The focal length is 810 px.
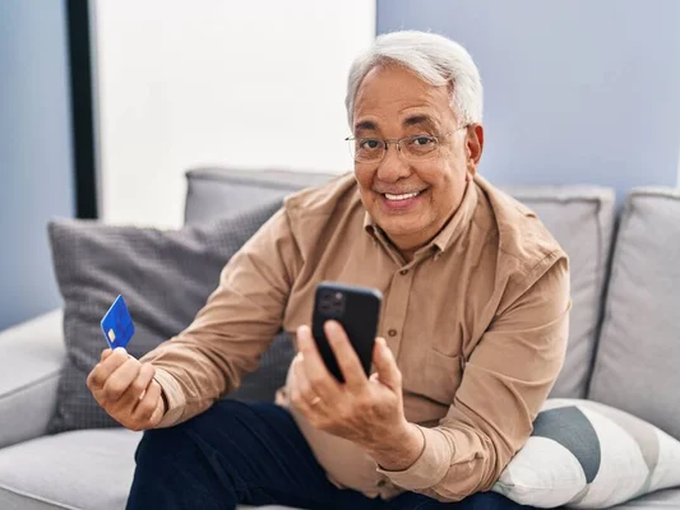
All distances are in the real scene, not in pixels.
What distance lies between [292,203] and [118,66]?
1424 millimetres

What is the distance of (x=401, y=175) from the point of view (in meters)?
1.24

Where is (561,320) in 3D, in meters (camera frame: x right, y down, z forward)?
(0.35, 0.10, 1.28)

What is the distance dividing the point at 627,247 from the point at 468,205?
0.47 m

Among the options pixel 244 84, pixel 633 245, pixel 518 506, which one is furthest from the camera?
pixel 244 84

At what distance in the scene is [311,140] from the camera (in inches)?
91.8

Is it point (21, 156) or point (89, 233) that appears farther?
point (21, 156)

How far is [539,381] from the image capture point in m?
1.24

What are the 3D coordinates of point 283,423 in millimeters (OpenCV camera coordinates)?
(-101, 304, 1455)

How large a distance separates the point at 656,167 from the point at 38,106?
1.93 metres

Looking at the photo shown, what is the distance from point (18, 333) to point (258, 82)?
1000 mm

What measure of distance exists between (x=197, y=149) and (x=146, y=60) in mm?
334

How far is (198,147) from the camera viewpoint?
8.36 feet

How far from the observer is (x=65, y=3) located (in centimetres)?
266

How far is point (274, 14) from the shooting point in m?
2.33

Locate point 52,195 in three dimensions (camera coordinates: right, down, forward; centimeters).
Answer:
(-98, -20, 276)

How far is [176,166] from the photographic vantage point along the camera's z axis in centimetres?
261

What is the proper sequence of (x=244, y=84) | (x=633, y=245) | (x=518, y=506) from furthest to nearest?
(x=244, y=84) → (x=633, y=245) → (x=518, y=506)

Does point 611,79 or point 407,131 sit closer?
point 407,131

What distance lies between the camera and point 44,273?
9.15 ft

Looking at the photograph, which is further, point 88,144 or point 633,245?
point 88,144

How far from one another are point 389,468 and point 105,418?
0.80 meters

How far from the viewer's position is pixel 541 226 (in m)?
1.39
